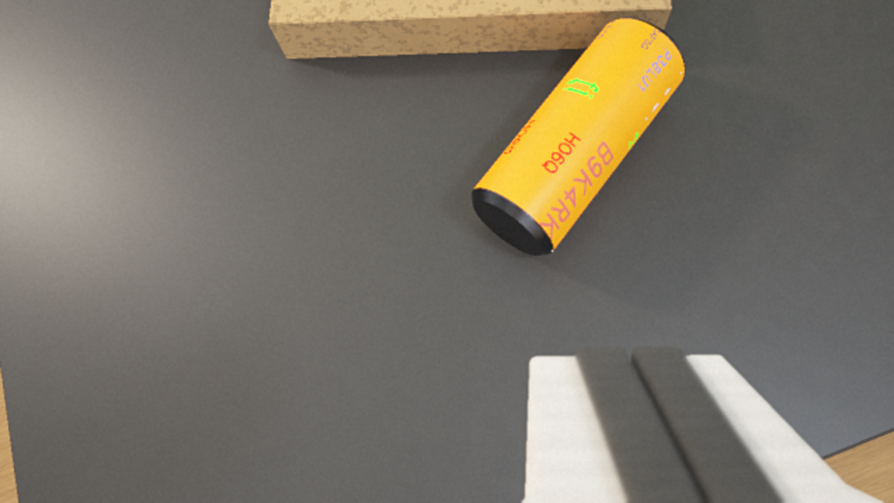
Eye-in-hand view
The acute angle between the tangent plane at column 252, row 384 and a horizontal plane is 0°.
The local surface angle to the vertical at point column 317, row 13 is 89°.
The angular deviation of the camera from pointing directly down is 19°.
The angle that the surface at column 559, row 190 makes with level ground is 32°.
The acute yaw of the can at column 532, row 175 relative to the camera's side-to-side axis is 52°.
